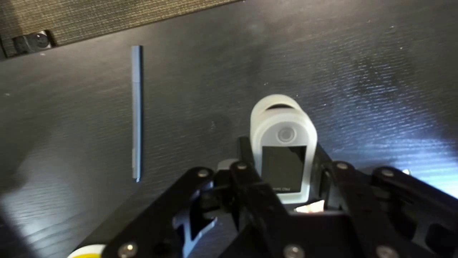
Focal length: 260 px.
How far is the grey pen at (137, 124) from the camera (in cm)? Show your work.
True size ≈ 16.2 cm
Edges: (137, 45), (138, 182)
Apparent size = sqrt((138 - 137)^2 + (182 - 45)^2) = 137 px
Depth = focal length * true size / apparent size = 260 * 16.2 / 137 = 30.7 cm
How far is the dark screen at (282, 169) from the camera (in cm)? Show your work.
True size ≈ 2.3 cm
Edges: (261, 168), (302, 170)
Apparent size = sqrt((302 - 261)^2 + (170 - 168)^2) = 41 px
Depth = focal length * true size / apparent size = 260 * 2.3 / 41 = 14.6 cm
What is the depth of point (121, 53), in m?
0.270
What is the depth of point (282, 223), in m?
0.080
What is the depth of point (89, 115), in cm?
29.3
